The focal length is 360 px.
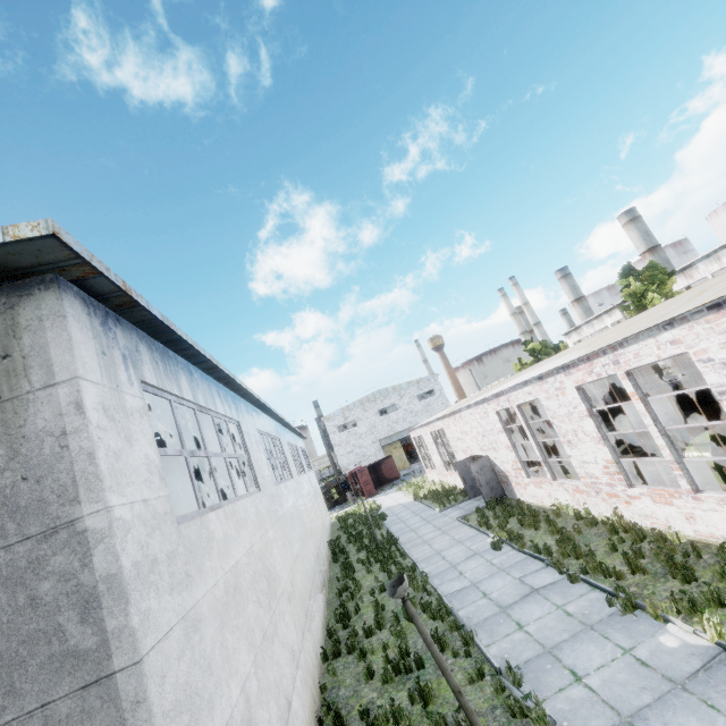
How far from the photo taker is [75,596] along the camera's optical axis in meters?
3.29

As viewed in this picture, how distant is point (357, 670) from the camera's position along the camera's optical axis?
9008mm

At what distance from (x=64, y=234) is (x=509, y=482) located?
18690 millimetres

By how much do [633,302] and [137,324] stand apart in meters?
31.1

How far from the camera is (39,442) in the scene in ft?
11.8

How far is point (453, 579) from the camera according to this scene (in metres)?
11.8

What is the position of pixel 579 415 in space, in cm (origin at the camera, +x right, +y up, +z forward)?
(673, -164, 1130)

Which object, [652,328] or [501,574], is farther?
[501,574]

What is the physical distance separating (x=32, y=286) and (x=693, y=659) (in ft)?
34.5

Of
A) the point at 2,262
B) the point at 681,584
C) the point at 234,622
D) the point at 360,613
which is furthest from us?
the point at 360,613

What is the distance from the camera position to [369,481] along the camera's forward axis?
39.0m

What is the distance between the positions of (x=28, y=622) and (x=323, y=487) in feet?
137

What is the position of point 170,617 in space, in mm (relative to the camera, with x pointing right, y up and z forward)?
(-2058, -2725, 3885)

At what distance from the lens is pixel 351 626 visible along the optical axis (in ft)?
35.1

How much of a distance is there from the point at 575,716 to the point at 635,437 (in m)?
18.0

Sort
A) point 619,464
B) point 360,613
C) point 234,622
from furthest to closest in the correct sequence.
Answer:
point 360,613 → point 619,464 → point 234,622

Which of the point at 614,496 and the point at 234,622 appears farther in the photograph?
the point at 614,496

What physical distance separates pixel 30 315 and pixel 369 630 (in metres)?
11.1

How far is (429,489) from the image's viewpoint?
27156mm

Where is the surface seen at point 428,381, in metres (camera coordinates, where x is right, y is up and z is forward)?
(10.00, -2.87, 55.66)

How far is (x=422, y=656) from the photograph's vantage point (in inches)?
337

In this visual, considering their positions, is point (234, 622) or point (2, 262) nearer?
point (2, 262)

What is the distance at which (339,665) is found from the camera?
9586 mm
